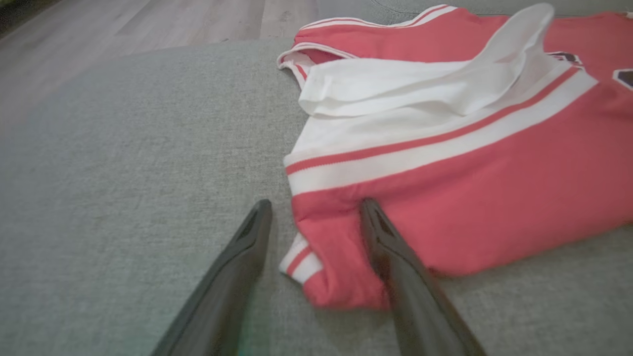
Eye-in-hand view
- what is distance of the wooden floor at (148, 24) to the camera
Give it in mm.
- Looks like 1166 mm.
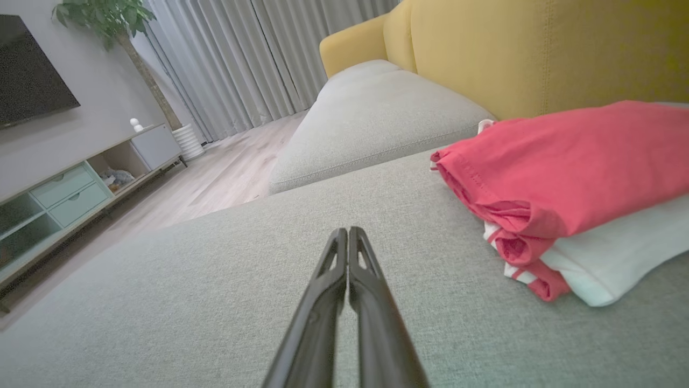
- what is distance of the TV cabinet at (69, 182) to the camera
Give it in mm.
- Looks like 1715 mm.
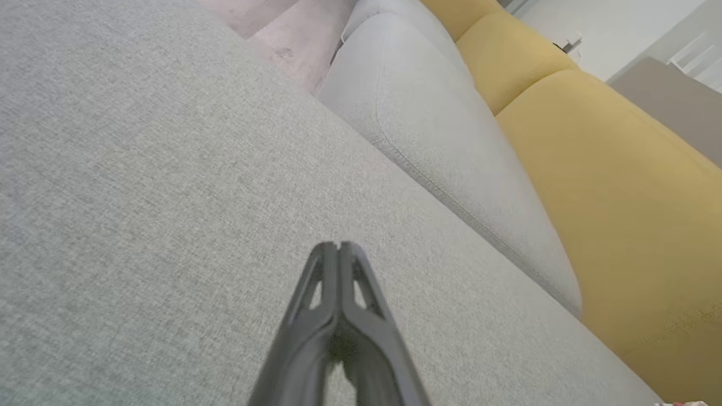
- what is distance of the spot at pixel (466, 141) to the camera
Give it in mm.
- Looks like 768 mm.
